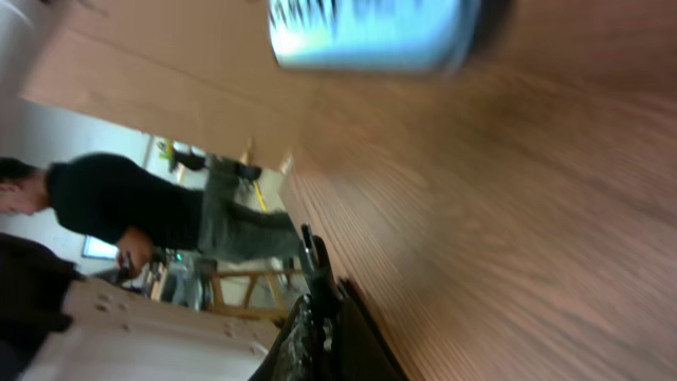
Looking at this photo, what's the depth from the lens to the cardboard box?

Roughly 69.5 centimeters

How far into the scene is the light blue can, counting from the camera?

Roughly 5.3 centimeters

